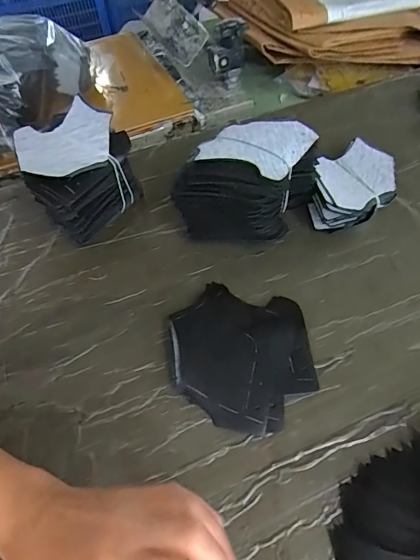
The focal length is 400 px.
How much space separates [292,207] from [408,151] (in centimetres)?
21.1

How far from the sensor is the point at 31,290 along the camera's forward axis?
1.451ft

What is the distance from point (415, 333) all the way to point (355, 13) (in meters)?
0.603

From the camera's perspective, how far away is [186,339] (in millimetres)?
392

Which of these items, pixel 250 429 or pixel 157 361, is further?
pixel 157 361

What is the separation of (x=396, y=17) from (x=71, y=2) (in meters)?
1.896

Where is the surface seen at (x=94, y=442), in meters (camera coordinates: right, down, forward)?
(-0.101, 0.142, 0.349)

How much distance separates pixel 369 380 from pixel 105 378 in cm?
24.9

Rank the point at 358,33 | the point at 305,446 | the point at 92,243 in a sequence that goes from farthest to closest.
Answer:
1. the point at 358,33
2. the point at 92,243
3. the point at 305,446

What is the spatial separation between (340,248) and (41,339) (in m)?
0.342

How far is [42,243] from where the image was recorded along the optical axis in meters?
0.482

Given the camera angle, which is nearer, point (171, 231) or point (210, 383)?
point (210, 383)

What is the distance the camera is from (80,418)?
36.0 centimetres

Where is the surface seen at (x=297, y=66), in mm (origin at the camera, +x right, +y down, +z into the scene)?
(162, -394, 743)

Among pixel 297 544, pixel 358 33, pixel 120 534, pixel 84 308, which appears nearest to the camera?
pixel 120 534

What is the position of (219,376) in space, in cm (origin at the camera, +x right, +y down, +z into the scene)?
(0.8, 8.9, 37.2)

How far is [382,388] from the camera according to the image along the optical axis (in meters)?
0.373

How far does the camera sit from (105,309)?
43.0cm

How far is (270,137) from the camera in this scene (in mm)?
443

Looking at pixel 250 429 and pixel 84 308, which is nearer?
pixel 250 429

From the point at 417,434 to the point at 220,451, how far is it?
0.554 feet

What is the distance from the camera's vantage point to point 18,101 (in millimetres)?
543

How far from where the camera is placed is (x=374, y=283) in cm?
44.0
